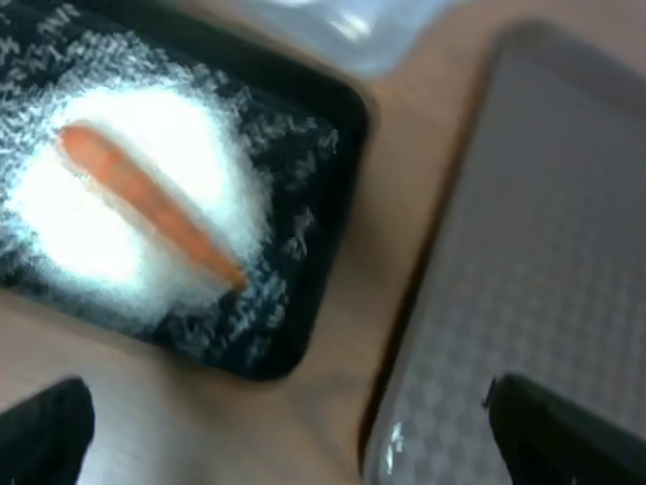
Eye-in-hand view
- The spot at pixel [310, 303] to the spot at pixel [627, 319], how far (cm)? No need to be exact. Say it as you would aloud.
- Twenty-five centimetres
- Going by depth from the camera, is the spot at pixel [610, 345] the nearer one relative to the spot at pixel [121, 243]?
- No
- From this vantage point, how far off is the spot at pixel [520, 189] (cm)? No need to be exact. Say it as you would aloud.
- Thirty-four centimetres
